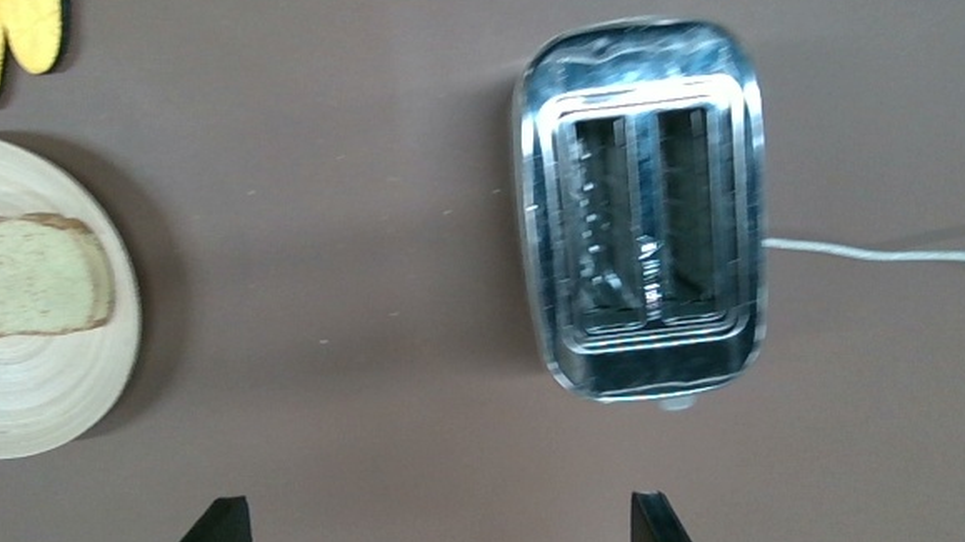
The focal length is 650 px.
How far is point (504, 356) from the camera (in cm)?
62.1
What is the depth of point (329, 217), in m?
0.597
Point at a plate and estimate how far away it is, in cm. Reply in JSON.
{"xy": [32, 396], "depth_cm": 61.3}
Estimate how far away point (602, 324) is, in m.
0.441
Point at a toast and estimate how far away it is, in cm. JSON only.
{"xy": [29, 276], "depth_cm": 57.4}
